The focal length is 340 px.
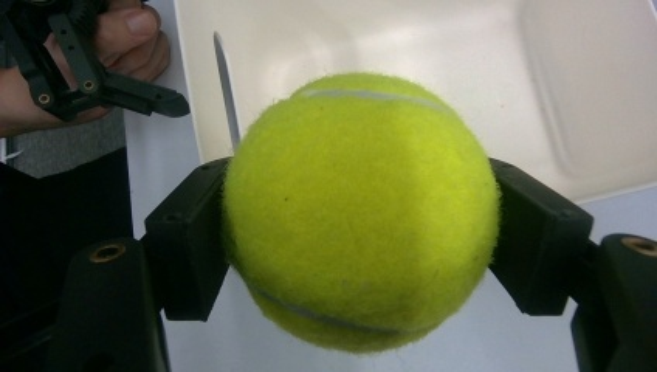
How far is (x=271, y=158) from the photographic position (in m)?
0.069

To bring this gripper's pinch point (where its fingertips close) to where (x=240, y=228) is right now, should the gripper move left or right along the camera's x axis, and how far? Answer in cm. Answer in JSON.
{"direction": "left", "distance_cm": 2.8}

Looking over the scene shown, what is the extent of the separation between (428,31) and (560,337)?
0.857 feet

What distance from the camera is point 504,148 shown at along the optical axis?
10.47 inches

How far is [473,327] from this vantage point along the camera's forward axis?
0.253m

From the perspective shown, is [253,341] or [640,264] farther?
[253,341]

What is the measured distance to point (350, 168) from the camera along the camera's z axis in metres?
0.066

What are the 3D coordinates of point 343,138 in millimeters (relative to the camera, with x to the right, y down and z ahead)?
(3, -9, 67)

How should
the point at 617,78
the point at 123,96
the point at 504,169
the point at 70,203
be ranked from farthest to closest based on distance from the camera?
the point at 70,203 → the point at 617,78 → the point at 123,96 → the point at 504,169

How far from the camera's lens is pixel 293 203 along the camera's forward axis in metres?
0.066

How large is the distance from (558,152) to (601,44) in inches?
3.42

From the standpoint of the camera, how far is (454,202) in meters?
0.070

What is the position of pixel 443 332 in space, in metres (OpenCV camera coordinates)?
(0.088, 0.111, 0.254)

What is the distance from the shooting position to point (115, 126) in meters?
1.041

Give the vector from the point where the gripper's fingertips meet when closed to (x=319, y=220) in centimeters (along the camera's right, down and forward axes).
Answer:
(-1.0, 0.0, -4.7)

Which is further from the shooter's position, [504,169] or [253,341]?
[253,341]

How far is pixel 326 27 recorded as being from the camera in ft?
0.924

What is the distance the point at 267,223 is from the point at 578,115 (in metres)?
0.289

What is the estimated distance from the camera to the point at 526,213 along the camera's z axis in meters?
0.077

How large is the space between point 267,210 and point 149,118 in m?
0.283

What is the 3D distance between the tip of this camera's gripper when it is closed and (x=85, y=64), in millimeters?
167

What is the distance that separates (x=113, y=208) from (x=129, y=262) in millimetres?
383

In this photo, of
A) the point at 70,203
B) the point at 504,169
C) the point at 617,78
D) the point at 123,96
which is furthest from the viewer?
the point at 70,203

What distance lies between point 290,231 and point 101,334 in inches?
1.35

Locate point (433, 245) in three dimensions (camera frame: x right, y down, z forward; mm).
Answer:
(21, 12, 68)

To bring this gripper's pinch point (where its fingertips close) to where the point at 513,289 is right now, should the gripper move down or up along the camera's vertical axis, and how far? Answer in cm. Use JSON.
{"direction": "down", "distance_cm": 1.8}

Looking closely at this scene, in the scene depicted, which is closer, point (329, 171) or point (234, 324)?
point (329, 171)
